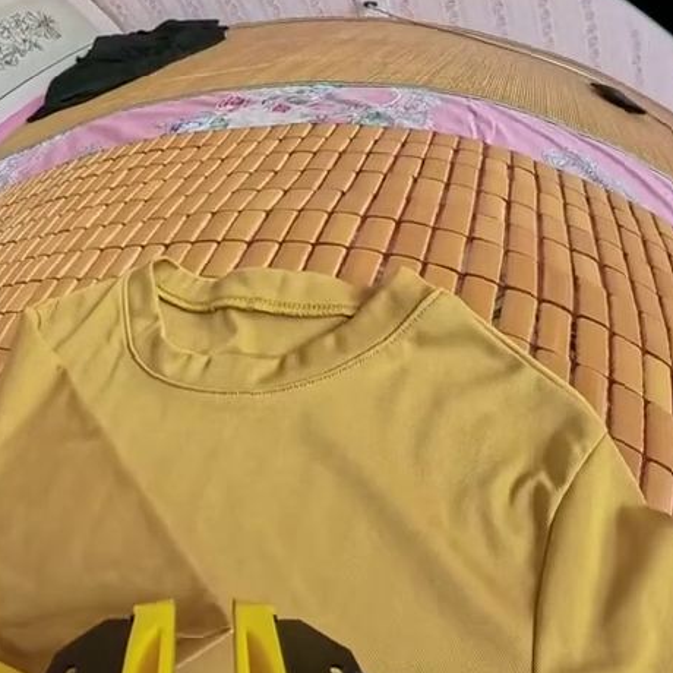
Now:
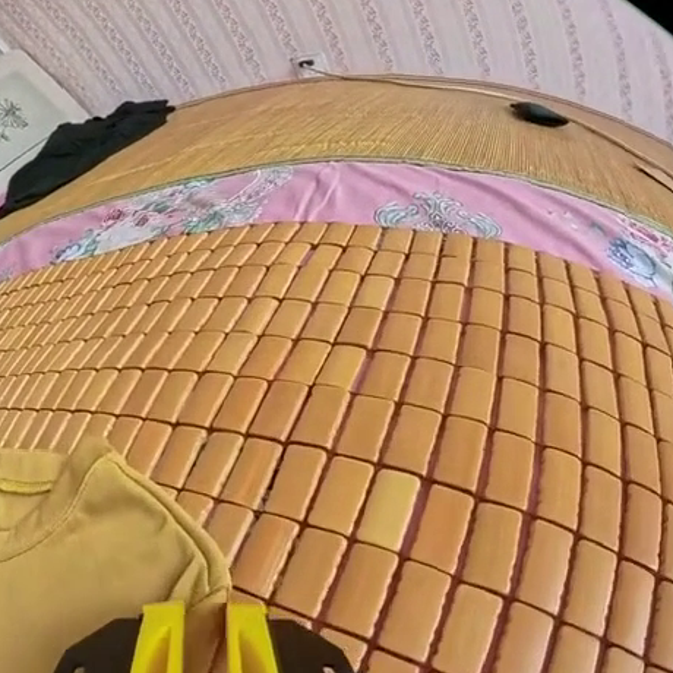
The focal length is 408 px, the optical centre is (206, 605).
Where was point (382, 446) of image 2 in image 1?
[637, 338]
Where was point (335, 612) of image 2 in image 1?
[650, 451]
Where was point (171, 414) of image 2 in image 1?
[452, 264]
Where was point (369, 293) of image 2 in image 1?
[576, 218]
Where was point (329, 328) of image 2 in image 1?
[561, 236]
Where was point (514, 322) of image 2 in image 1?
out of view
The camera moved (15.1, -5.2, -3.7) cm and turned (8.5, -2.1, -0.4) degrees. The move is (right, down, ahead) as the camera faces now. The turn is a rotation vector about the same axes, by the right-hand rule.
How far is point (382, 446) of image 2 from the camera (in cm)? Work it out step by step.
In image 1: (637, 338)
Lens distortion: too large to triangulate
Depth by eye ≈ 15.2 cm
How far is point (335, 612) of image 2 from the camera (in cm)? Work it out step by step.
In image 1: (650, 451)
Lens distortion: too large to triangulate
Depth by eye ≈ 14.2 cm
